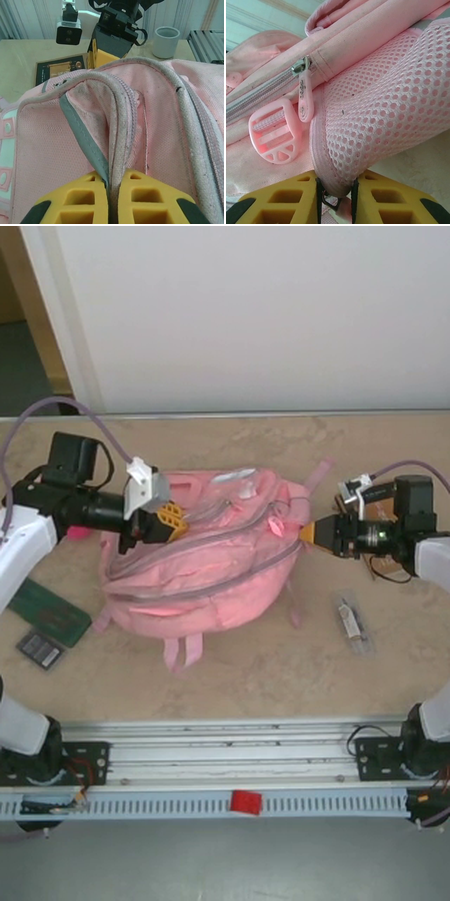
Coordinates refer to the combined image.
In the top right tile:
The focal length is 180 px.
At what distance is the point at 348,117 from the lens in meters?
0.082

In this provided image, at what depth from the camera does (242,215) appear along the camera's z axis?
2.13 inches

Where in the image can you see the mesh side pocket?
(398, 93)

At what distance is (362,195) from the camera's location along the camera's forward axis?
0.215 feet

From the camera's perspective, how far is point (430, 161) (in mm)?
223

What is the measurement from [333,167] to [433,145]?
19.1cm

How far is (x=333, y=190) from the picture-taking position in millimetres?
87

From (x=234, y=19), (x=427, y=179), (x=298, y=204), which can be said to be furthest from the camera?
(x=234, y=19)

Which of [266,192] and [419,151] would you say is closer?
[266,192]

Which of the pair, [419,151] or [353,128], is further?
[419,151]

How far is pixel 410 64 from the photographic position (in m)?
0.090

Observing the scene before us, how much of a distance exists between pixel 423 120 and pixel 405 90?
0.64 inches

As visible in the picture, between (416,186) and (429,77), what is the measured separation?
0.194 meters

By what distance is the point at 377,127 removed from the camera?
0.081 meters

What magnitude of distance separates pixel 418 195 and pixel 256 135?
0.300 ft

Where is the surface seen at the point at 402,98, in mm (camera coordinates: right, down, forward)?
(29, -6, 84)

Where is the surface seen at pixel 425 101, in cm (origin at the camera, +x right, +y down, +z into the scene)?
(3.9, -0.5, 8.2)

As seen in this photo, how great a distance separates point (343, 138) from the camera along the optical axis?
77 millimetres
